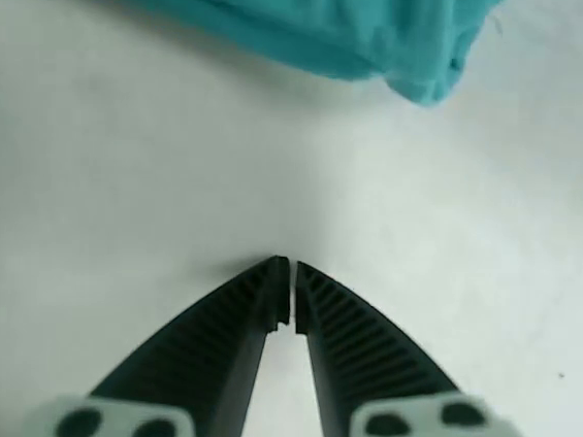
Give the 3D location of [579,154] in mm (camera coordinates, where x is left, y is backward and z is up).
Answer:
(-73, -115, 16)

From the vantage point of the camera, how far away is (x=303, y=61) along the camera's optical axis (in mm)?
105

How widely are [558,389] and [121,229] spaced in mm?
133

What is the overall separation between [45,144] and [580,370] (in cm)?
15.9

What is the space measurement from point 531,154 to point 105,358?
0.417ft

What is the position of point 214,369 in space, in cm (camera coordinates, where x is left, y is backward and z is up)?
(1.5, -9.0, -2.9)

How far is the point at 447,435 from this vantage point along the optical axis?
0.230 ft

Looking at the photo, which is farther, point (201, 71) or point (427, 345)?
point (427, 345)

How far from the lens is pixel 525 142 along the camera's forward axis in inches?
4.50

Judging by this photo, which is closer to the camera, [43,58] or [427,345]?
[43,58]

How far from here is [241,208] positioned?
0.121 metres

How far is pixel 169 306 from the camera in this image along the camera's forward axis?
0.425 feet

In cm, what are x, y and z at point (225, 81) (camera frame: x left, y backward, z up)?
(1.6, -11.1, 3.3)

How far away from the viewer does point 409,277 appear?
0.126 m

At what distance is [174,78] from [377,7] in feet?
0.162

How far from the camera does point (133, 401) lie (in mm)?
81

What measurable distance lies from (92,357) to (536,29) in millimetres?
143

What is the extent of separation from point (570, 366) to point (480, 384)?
2.7 centimetres

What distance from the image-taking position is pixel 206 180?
119mm

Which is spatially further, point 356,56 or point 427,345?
point 427,345

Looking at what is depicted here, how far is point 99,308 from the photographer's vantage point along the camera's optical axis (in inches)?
5.11
